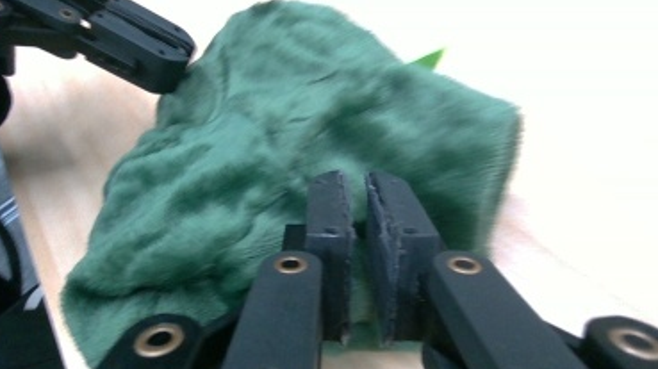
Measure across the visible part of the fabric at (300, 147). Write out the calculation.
Physical size ~ 12.6 cm
Opposite edges: (103, 206), (481, 94)
Size in pixels = sqrt((481 - 103)**2 + (206 - 94)**2) = 394 px
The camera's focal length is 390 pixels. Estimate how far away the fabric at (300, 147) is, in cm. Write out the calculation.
Depth = focal length * physical size / size in pixels = 390 * 12.6 / 394 = 12.5 cm
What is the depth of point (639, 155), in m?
0.159
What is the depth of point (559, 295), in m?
0.137
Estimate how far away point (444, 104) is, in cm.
10.9
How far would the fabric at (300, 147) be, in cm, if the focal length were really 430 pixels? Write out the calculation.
Depth = focal length * physical size / size in pixels = 430 * 12.6 / 394 = 13.8 cm
